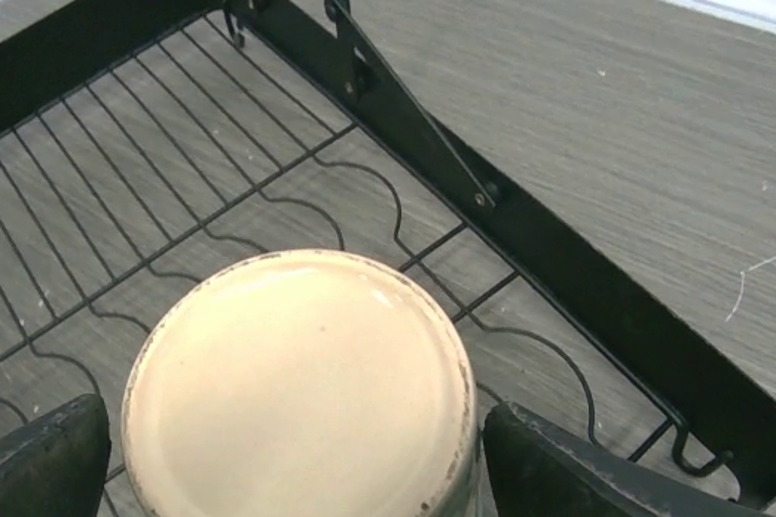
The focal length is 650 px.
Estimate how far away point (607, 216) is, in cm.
32.8
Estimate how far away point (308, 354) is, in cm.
13.4
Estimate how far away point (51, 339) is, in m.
0.323
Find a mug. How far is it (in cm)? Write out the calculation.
Pixel: (304, 464)
Edges: (127, 465), (477, 446)
Apparent size = sqrt((477 - 127)^2 + (465 - 446)^2) = 351 px
Actual size: about 7.0 cm
Distance = focal length * actual size / apparent size = 650 * 7.0 / 351 = 13.0 cm
